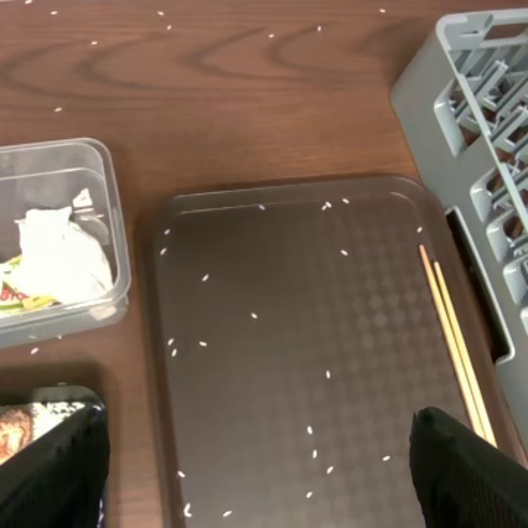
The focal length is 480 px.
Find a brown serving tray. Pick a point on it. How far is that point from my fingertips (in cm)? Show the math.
Where the fingertips would meet: at (257, 433), depth ≈ 9.5 cm
Brown serving tray: at (302, 360), depth ≈ 41.9 cm
Ahead = object depth − fingertip depth = 41.9 − 9.5 = 32.4 cm
Right of the fingertips ≈ 3.7 cm
Down from the fingertips ≈ 5.0 cm
Total distance = √(ahead² + right² + down²) = √(32.4² + 3.7² + 5.0²) = 33.0 cm
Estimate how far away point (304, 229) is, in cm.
46.1
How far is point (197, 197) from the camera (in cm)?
45.6
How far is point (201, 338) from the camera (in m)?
0.413
